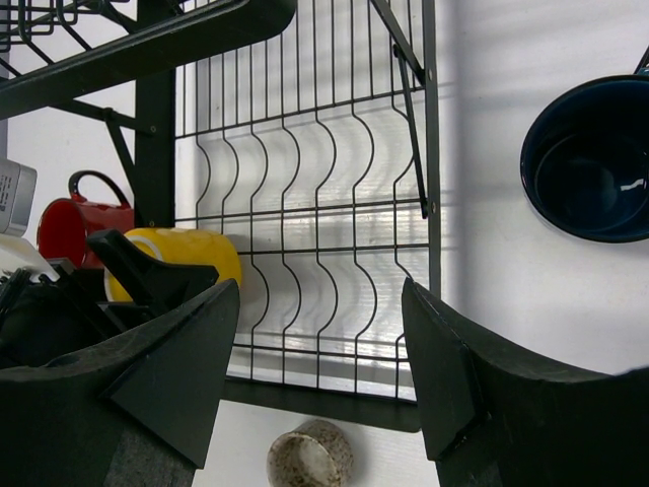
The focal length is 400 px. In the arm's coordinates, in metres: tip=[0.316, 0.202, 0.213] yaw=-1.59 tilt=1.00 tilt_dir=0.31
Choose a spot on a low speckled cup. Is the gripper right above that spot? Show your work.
Low speckled cup: pixel (311, 456)
Going straight down, the gripper lands at: (434, 273)
Offset right in the image: about -0.118 m
Offset up in the image: about -0.173 m
Image right, in the arm's axes = (cos(yaw), sin(yaw)) = (cos(-1.59), sin(-1.59)) = (-0.019, -1.000)
Image up, in the arm's axes = (-sin(yaw), cos(yaw)) = (1.000, -0.019)
Move = offset right * image right + offset up * image up = -0.118 * (-0.019, -1.000) + (-0.173) * (1.000, -0.019) = (-0.171, 0.121) m
New position = tip + move = (0.316, 0.202) + (-0.171, 0.121) = (0.145, 0.323) m
Length of the move = sqrt((-0.171)^2 + 0.121^2) = 0.209 m
Lined up (within 0.02 m)? 0.209 >= 0.02, so no
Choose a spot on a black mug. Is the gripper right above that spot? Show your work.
Black mug: pixel (584, 156)
Going straight down, the gripper lands at: (434, 273)
Offset right in the image: about 0.106 m
Offset up in the image: about 0.085 m
Image right, in the arm's axes = (cos(yaw), sin(yaw)) = (cos(-1.59), sin(-1.59)) = (-0.019, -1.000)
Image up, in the arm's axes = (-sin(yaw), cos(yaw)) = (1.000, -0.019)
Move = offset right * image right + offset up * image up = 0.106 * (-0.019, -1.000) + 0.085 * (1.000, -0.019) = (0.083, -0.108) m
New position = tip + move = (0.316, 0.202) + (0.083, -0.108) = (0.399, 0.094) m
Length of the move = sqrt(0.083^2 + (-0.108)^2) = 0.136 m
Lined up (within 0.02 m)? 0.136 >= 0.02, so no
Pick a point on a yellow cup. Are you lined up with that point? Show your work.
Yellow cup: pixel (172, 246)
Going straight down, the gripper lands at: (434, 273)
Offset right in the image: about -0.192 m
Offset up in the image: about 0.022 m
Image right, in the arm's axes = (cos(yaw), sin(yaw)) = (cos(-1.59), sin(-1.59)) = (-0.019, -1.000)
Image up, in the arm's axes = (-sin(yaw), cos(yaw)) = (1.000, -0.019)
Move = offset right * image right + offset up * image up = -0.192 * (-0.019, -1.000) + 0.022 * (1.000, -0.019) = (0.026, 0.192) m
New position = tip + move = (0.316, 0.202) + (0.026, 0.192) = (0.342, 0.394) m
Length of the move = sqrt(0.026^2 + 0.192^2) = 0.194 m
Lined up (within 0.02 m)? 0.194 >= 0.02, so no
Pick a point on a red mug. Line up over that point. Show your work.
Red mug: pixel (68, 220)
Going straight down, the gripper lands at: (434, 273)
Offset right in the image: about -0.395 m
Offset up in the image: about 0.054 m
Image right, in the arm's axes = (cos(yaw), sin(yaw)) = (cos(-1.59), sin(-1.59)) = (-0.019, -1.000)
Image up, in the arm's axes = (-sin(yaw), cos(yaw)) = (1.000, -0.019)
Move = offset right * image right + offset up * image up = -0.395 * (-0.019, -1.000) + 0.054 * (1.000, -0.019) = (0.062, 0.394) m
New position = tip + move = (0.316, 0.202) + (0.062, 0.394) = (0.378, 0.596) m
Length of the move = sqrt(0.062^2 + 0.394^2) = 0.399 m
Lined up before moving (within 0.02 m)? 0.399 >= 0.02, so no
